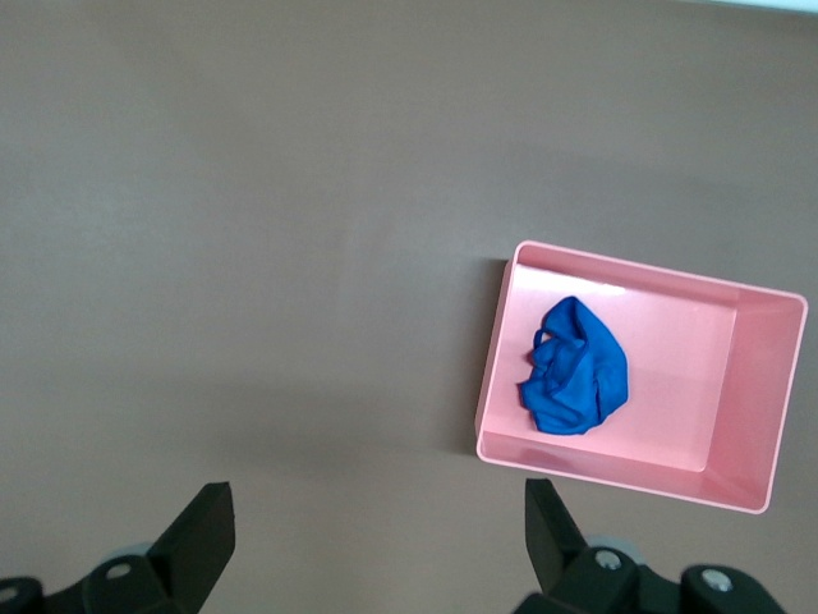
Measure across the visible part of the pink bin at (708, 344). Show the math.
True size ≈ 24.6 cm
Opposite edges: (617, 485), (660, 269)
Apparent size = √((660 - 617)² + (485 - 269)²) = 220 px
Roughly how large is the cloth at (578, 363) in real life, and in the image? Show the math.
True size ≈ 13.5 cm
Opposite edges: (528, 408), (611, 335)
Apparent size = √((611 - 528)² + (408 - 335)²) = 111 px
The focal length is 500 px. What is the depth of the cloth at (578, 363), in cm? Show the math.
Distance from the camera = focal length · true size / apparent size = 500 · 13.5 / 111 = 60.8 cm
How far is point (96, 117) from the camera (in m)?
0.635
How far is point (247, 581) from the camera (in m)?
0.638
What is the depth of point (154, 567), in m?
0.111
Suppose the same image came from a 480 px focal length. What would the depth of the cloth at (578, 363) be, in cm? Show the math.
Distance from the camera = focal length · true size / apparent size = 480 · 13.5 / 111 = 58.4 cm
